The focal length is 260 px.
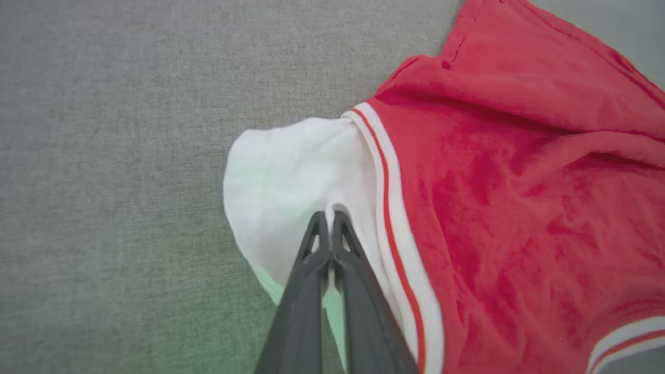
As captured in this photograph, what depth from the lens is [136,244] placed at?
10.1 cm

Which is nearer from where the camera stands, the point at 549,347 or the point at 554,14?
the point at 549,347

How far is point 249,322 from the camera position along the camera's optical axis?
0.100m

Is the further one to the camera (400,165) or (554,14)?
(554,14)

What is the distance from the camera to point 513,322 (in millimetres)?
106

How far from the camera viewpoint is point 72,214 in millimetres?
102

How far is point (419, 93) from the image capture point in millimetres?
131

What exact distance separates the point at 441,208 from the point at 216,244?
10.1 centimetres

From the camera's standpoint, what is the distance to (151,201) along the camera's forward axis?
0.354ft

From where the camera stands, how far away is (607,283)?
118 mm

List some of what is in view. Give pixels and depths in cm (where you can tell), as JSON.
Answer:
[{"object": "garment", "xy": [519, 182], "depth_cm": 12.8}, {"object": "white sleeve", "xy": [280, 176]}]

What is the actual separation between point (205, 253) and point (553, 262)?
0.162m

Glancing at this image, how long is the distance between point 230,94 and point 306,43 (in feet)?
0.199

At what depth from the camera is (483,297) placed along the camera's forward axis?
0.358 feet

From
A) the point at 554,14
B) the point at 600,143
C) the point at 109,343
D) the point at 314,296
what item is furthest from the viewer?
the point at 554,14

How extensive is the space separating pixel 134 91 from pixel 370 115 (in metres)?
0.122

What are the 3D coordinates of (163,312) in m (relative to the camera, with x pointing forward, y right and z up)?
(0.096, -0.064, -0.052)

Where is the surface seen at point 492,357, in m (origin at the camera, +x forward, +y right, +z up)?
(0.100, 0.066, -0.073)
